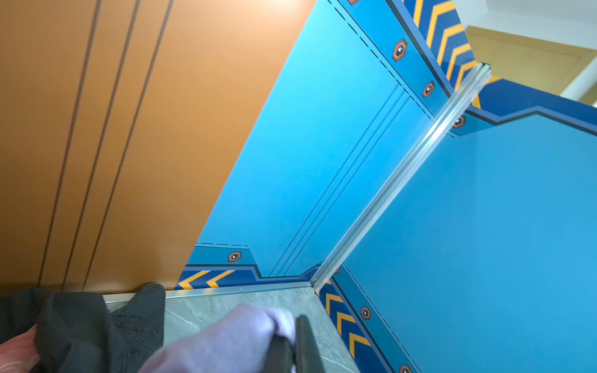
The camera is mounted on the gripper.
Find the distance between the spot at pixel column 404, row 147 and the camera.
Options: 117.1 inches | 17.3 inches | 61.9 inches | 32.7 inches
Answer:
32.7 inches
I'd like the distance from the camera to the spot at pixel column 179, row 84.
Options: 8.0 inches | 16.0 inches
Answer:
16.0 inches
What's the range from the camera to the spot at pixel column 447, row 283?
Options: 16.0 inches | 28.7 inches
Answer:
28.7 inches
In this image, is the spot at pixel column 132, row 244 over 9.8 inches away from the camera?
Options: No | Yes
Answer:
Yes
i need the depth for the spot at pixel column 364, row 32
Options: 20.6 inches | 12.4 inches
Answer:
20.6 inches
